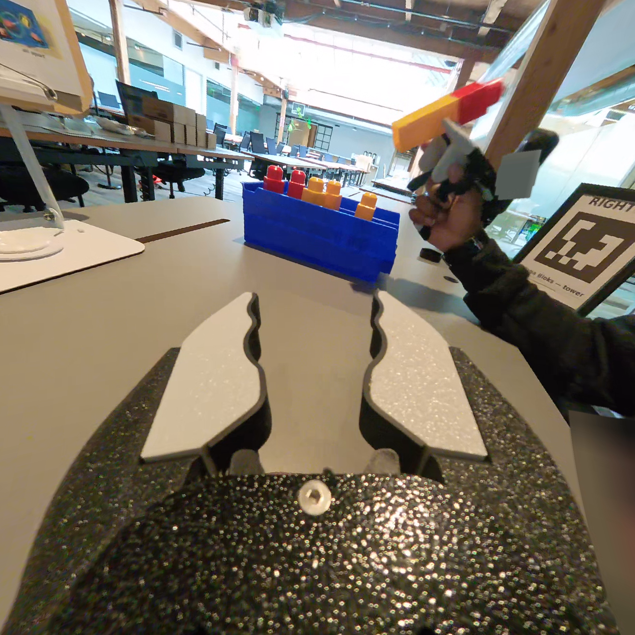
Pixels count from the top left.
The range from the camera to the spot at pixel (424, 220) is 0.4m.
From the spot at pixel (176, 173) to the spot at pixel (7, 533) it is 2.9m.
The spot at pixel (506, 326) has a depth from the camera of 0.4m.
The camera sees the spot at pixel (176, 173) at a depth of 2.4m.
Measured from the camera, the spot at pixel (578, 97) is 4.2m away.
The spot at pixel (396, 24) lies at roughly 4.5m from the camera.
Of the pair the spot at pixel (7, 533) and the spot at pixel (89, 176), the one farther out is the spot at pixel (89, 176).
